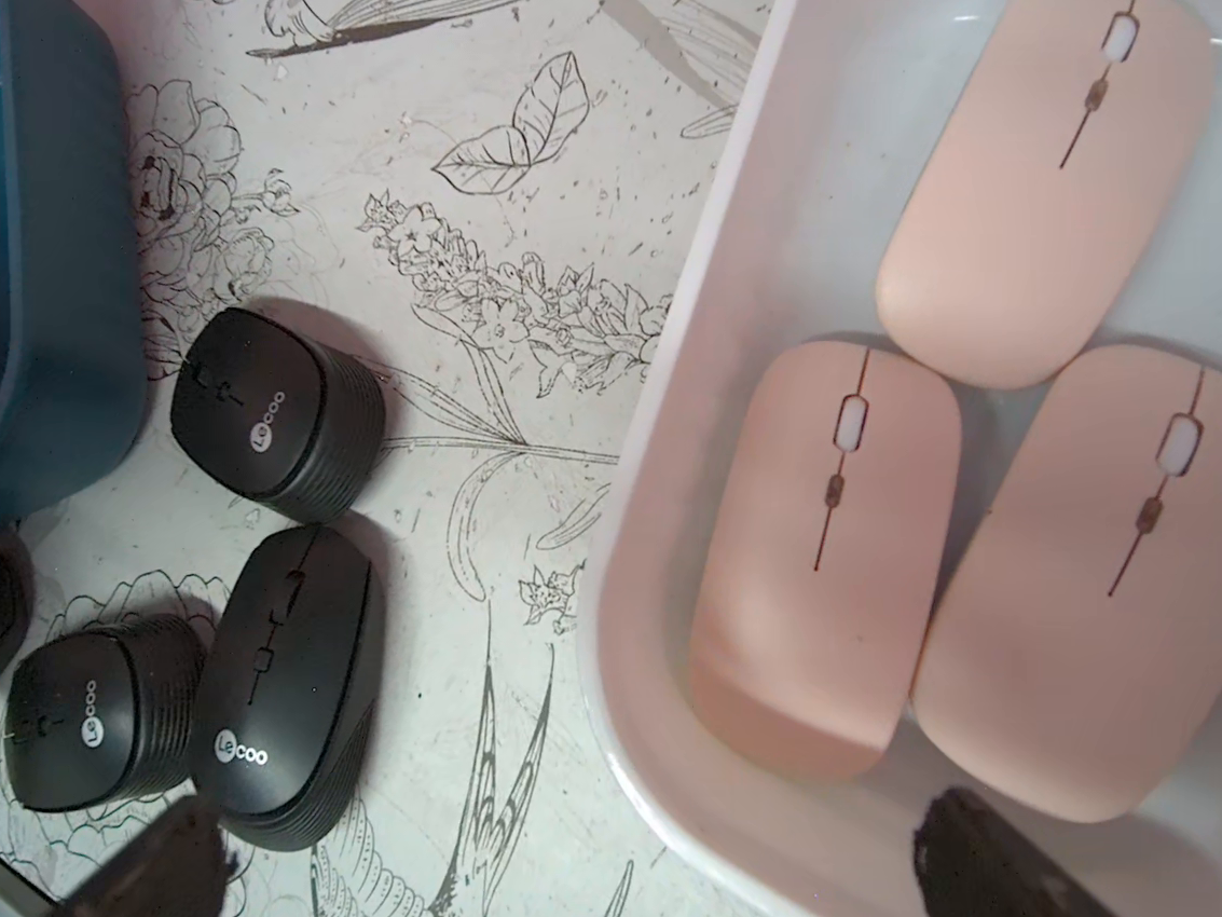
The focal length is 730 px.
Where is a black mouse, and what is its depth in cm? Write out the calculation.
Pixel: (289, 685)
Opposite edges: (207, 666), (374, 706)
Apparent size = √((374 - 207)² + (706 - 666)²) = 172 px
Actual size ≈ 5.8 cm
Distance = focal length × actual size / apparent size = 730 × 5.8 / 172 = 24.6 cm
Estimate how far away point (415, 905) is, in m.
0.236
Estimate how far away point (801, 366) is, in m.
0.205
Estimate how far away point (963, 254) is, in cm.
19.3
